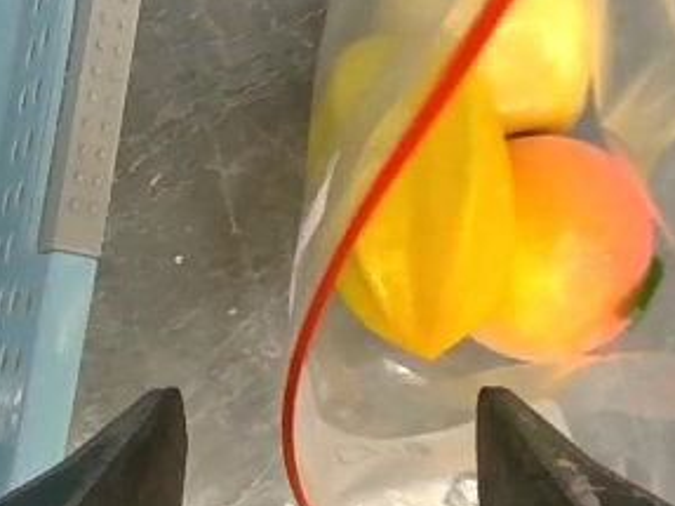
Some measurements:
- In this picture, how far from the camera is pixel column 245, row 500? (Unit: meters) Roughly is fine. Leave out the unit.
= 0.31
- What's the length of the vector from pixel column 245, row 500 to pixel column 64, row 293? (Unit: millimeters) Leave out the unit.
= 134
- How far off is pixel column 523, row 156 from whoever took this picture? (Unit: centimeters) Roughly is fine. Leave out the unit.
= 29
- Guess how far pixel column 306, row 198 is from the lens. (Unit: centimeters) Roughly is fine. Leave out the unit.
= 32
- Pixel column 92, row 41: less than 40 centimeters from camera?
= yes
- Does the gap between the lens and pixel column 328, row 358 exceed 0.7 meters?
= no
